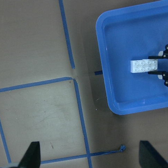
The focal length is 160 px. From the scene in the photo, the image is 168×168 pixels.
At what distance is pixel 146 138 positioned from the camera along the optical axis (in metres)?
0.482

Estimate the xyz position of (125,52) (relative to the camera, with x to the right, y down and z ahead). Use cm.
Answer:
(11.0, -8.5, 43.7)

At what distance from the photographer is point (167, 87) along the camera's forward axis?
457 millimetres

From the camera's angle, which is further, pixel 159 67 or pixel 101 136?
pixel 101 136

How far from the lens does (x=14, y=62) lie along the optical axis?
0.435 m

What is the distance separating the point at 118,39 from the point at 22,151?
0.423 metres

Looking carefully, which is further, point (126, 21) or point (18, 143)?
point (18, 143)

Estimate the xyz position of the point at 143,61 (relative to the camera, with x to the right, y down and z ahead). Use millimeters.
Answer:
(153, -59, 423)

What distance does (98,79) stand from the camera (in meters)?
0.449

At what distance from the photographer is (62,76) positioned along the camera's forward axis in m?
0.445

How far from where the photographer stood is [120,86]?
45.3 centimetres

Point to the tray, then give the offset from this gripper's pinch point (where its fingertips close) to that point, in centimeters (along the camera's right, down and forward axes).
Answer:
(103,63), offset (4.2, -11.1, 25.0)

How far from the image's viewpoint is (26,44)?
1.407 feet

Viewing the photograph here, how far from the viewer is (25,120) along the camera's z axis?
1.518 feet

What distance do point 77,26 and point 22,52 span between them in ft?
0.526

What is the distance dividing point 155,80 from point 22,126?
0.398 m

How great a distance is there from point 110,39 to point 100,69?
80 mm
